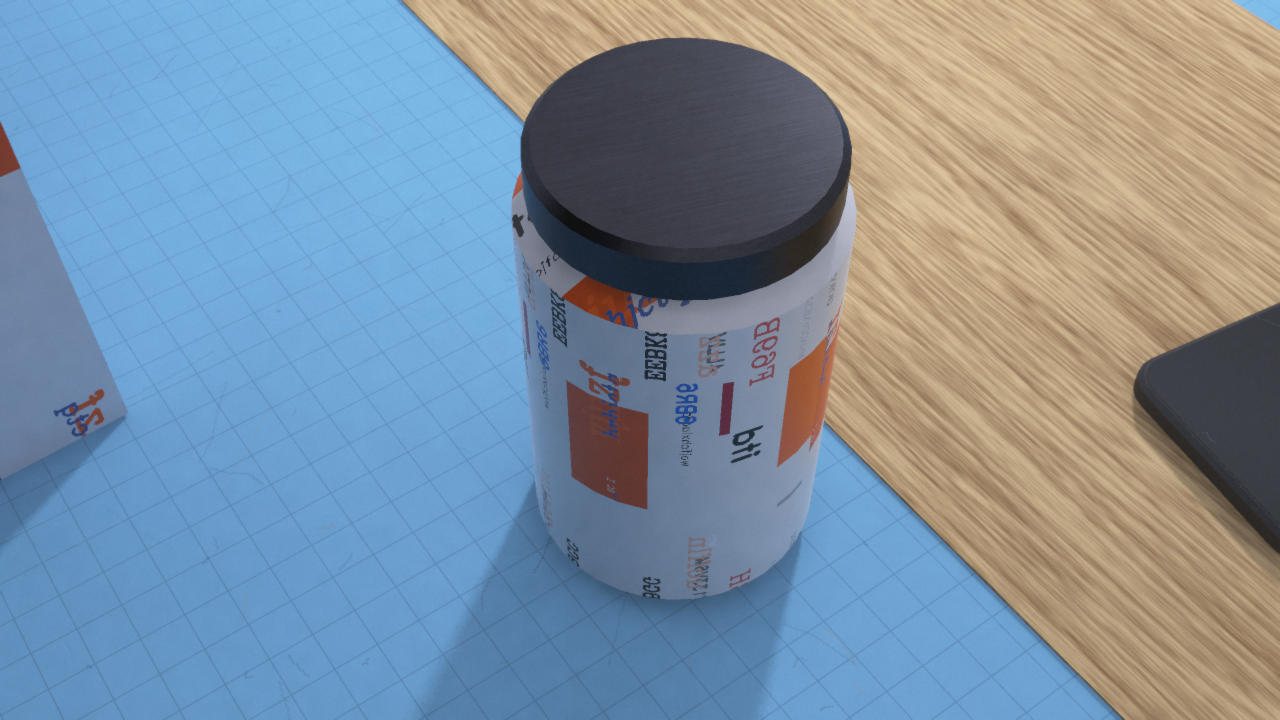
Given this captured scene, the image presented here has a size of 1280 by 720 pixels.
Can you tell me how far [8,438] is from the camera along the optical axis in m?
0.398

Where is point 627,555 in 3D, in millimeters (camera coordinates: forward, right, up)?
(363, -3, -49)

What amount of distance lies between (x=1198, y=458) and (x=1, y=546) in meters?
0.332

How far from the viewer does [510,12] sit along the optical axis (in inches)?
21.37

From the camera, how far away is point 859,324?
0.443 metres

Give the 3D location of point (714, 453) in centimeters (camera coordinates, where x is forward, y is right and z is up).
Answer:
(32.8, 1.7, -2.1)

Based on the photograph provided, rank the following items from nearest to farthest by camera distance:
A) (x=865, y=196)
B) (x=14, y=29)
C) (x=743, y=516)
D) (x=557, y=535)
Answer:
(x=743, y=516) < (x=557, y=535) < (x=865, y=196) < (x=14, y=29)

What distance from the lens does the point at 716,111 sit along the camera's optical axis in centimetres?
30.9

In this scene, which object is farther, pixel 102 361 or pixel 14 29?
pixel 14 29

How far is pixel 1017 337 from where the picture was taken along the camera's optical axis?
440mm

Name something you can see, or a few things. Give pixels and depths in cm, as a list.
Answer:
- jar (680, 308): 29.4 cm

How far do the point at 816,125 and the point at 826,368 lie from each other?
0.060 m

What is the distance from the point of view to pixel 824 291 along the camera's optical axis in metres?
0.305

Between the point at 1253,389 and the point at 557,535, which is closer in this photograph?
the point at 557,535

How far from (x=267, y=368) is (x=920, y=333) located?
0.198 meters

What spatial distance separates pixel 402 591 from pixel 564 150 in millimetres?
142

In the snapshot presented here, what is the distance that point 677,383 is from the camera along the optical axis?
1.007 ft

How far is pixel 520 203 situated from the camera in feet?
1.037
